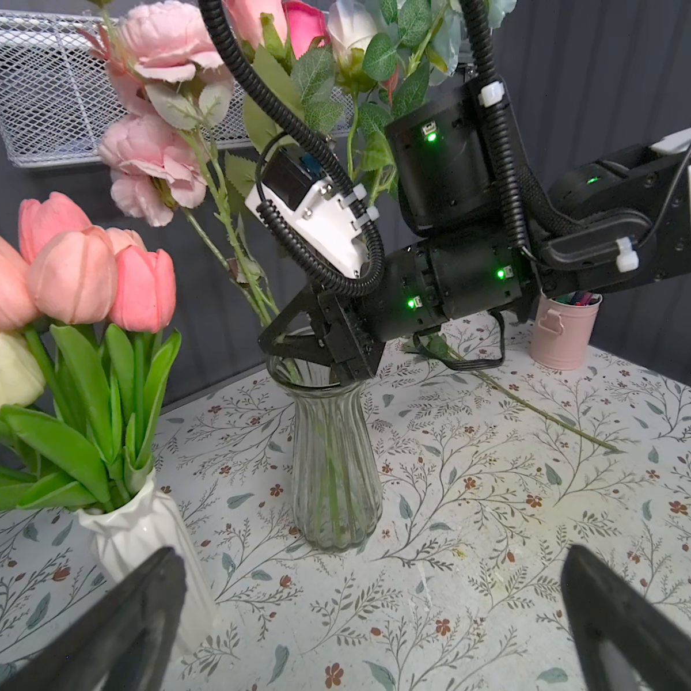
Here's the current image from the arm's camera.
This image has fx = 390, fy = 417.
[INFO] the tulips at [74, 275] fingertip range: 18.2 cm.
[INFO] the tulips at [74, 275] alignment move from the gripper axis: 13.8 cm left; 3.3 cm up.
